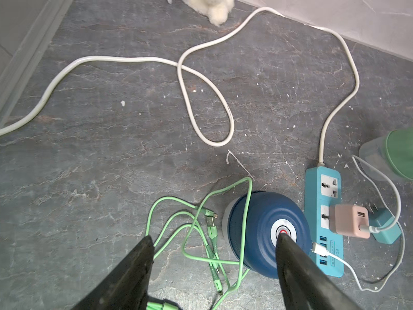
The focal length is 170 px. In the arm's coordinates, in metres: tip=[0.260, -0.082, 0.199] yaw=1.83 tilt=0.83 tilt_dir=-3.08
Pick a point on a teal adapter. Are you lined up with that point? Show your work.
Teal adapter: at (389, 236)
Spot straight below the gripper: (190, 225)
Error right in the picture ≈ 0.343 m
Error up in the picture ≈ -0.022 m
Picture right, in the arm's axes = (cos(yaw), sin(yaw)) = (cos(1.83), sin(1.83)) = (-0.256, 0.967)
Picture up, in the arm's axes = (-sin(yaw), cos(yaw)) = (-0.967, -0.256)
Move = error right * picture right + error up * picture up = 0.343 * (-0.256, 0.967) + (-0.022) * (-0.967, -0.256) = (-0.067, 0.337) m
Target = tip + move = (0.260, -0.082) + (-0.067, 0.337) = (0.193, 0.255) m
Distance to move = sqrt((-0.067)^2 + 0.337^2) = 0.344 m
Lined up (within 0.02 m)? 0.344 >= 0.02, so no
